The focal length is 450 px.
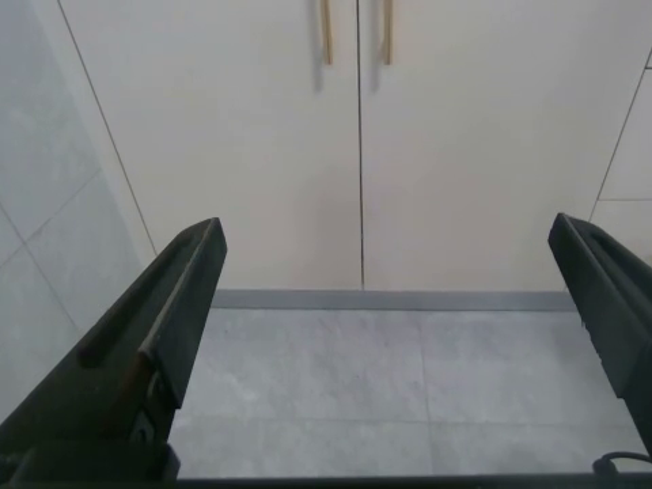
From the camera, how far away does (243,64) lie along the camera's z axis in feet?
2.11

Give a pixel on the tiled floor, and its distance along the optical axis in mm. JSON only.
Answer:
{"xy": [386, 381], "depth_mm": 870}

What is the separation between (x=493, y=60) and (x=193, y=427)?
31.01 inches

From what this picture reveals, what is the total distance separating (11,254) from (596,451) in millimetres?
960

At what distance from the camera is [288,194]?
780 mm

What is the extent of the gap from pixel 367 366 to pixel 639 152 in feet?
2.04

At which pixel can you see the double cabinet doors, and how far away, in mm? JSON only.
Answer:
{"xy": [359, 136], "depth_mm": 702}

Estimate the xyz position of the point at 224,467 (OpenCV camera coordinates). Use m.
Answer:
(-0.170, 0.379, 0.753)

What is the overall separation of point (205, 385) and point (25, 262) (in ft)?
1.31

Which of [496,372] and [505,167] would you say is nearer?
[505,167]

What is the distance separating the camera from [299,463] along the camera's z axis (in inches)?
29.63

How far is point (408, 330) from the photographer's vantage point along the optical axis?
958 millimetres

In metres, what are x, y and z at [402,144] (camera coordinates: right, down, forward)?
(0.124, -0.160, 0.705)

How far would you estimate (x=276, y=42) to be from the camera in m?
0.62

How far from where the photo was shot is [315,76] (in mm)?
647

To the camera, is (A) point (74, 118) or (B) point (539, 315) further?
(B) point (539, 315)

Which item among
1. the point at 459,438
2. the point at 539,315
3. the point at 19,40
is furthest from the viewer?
the point at 539,315

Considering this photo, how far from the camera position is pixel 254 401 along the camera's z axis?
33.45 inches

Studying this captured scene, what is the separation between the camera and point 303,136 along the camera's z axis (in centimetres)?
70.9
